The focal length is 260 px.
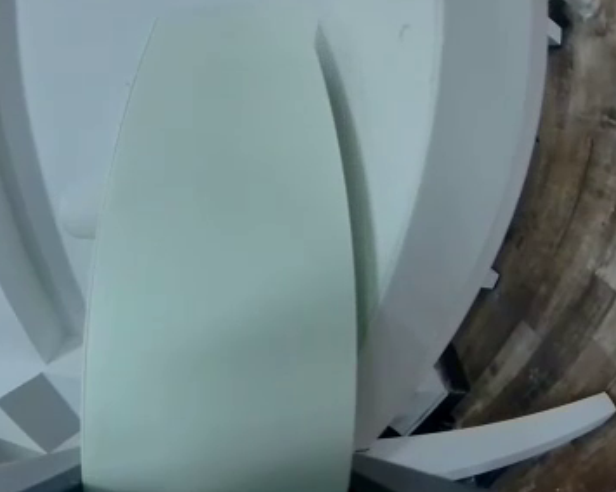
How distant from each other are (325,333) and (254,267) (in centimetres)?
2.9

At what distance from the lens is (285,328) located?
2.88 inches

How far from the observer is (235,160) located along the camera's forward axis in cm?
9.0

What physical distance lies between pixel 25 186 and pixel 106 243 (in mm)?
825

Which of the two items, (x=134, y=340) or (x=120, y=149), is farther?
(x=120, y=149)

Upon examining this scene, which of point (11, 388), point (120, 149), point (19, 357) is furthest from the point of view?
point (19, 357)

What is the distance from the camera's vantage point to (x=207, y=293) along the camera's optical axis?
0.230 feet

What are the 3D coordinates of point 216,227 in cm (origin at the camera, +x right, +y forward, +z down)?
(-2.8, 7.9, -0.6)

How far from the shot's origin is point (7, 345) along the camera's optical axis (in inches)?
17.64

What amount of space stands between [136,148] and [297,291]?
0.076 meters

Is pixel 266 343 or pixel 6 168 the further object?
pixel 6 168

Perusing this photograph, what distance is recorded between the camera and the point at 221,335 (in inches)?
2.63

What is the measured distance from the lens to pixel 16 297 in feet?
1.454

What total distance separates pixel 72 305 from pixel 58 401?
402mm

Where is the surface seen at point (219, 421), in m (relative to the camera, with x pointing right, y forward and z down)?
(-0.022, 0.057, 0.047)

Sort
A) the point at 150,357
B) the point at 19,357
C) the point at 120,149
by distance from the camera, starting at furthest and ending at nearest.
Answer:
the point at 19,357 → the point at 120,149 → the point at 150,357

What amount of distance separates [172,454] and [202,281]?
0.052 metres

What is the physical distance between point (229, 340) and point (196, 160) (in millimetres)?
62

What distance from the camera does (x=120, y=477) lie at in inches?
1.62

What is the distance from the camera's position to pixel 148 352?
58 mm

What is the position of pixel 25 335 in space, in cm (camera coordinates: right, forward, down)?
(-83.4, 45.6, 22.1)

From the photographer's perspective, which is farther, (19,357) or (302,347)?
(19,357)

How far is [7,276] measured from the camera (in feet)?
1.377
